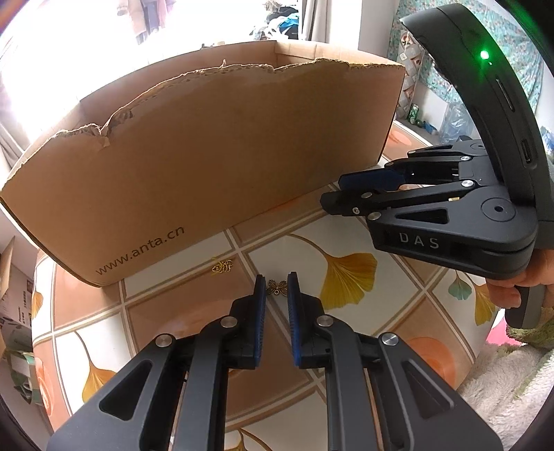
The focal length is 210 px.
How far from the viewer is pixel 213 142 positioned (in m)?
0.097

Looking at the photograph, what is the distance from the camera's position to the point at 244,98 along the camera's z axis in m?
0.087

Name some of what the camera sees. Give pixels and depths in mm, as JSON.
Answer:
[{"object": "butterfly charm", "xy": [277, 288], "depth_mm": 129}, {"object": "cardboard box", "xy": [208, 156], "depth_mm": 102}]

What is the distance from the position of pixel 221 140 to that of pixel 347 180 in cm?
10.8

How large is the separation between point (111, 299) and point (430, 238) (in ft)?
0.643

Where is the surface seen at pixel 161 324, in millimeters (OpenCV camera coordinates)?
(-72, 61, 113)

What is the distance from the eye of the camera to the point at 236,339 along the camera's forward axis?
73mm

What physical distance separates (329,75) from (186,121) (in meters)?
0.083

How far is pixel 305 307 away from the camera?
3.50 inches

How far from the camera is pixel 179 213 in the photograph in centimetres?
11.9

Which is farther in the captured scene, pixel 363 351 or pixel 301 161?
pixel 301 161

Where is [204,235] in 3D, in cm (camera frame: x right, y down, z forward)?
(-5.0, 0.4, 14.7)

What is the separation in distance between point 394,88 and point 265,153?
0.424 ft

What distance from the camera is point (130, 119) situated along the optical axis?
6.4 centimetres

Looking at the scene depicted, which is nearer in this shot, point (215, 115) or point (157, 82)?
point (215, 115)

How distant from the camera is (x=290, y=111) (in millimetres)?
106

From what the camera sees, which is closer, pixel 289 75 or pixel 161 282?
pixel 289 75

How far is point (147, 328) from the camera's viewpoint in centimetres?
11.0
